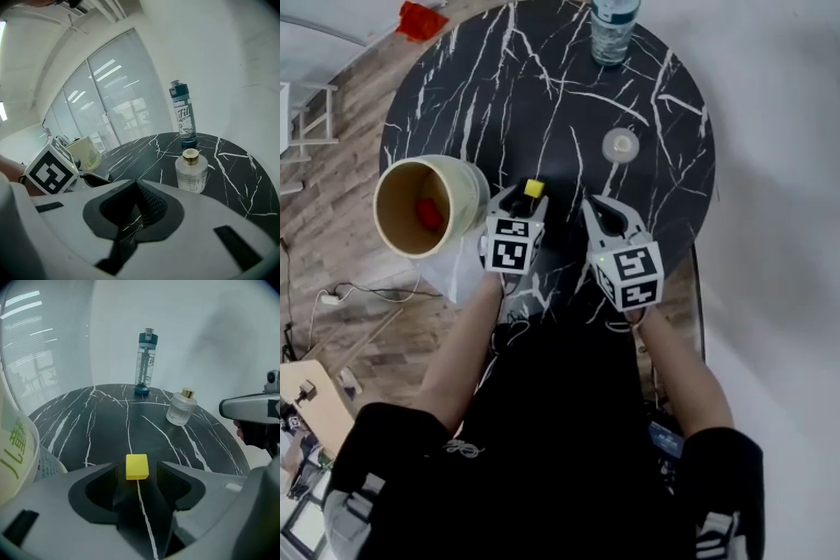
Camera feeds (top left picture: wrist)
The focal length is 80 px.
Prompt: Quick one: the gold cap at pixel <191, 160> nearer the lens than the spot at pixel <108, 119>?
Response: yes

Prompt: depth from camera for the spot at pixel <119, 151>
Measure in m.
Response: About 0.539 meters.

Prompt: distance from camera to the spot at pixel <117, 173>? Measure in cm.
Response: 32.3 centimeters from the camera.

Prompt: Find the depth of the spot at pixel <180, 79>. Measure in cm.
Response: Estimated at 89.9 centimeters.

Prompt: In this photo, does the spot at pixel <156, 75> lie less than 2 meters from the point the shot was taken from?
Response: yes

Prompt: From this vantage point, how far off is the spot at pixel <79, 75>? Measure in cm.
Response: Somewhere near 124.6 centimeters.

